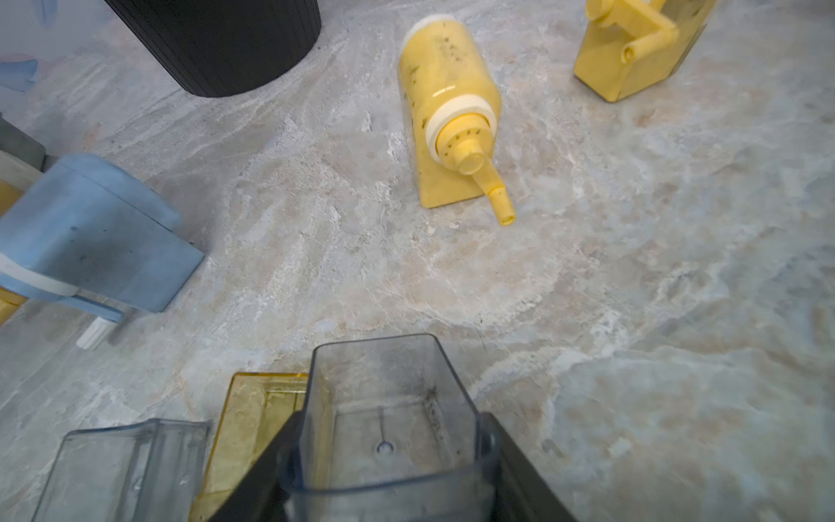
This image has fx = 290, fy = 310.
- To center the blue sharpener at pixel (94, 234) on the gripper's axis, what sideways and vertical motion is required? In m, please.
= left: 0.167; up: 0.029
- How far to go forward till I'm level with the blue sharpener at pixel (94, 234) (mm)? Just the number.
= 84
